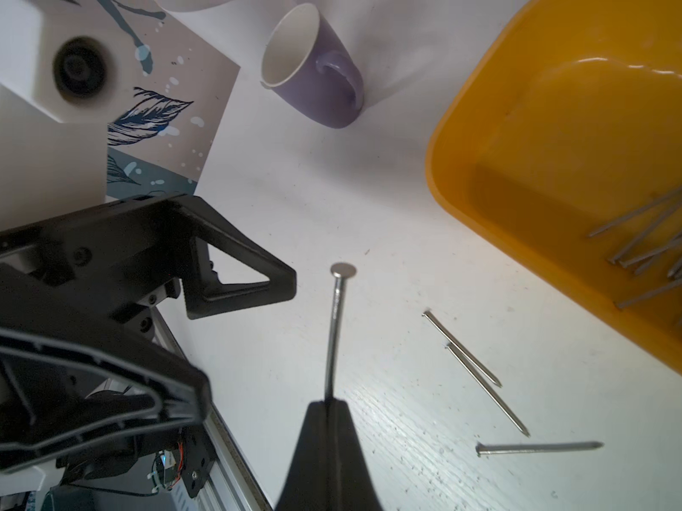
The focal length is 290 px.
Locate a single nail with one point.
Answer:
(335, 328)

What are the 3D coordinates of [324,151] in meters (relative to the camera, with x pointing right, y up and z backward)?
(-0.022, 0.124, -0.366)

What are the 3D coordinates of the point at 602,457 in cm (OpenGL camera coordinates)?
(16.0, -11.6, -18.6)

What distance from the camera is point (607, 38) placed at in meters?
0.203

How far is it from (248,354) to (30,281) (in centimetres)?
33.5

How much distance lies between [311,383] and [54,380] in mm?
256

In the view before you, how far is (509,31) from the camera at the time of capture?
0.197m

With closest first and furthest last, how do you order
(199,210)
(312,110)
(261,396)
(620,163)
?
1. (199,210)
2. (620,163)
3. (312,110)
4. (261,396)

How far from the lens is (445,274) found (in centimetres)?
25.6

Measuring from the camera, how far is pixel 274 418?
33.5 centimetres

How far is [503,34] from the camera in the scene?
0.652 ft

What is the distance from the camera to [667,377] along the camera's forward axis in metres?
0.177

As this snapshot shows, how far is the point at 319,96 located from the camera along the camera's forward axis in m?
0.290

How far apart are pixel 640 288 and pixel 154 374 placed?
0.852ft

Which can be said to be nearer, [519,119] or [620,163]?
[620,163]

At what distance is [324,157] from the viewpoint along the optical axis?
36.4cm

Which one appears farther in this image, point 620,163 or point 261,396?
point 261,396

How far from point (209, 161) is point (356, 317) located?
426mm
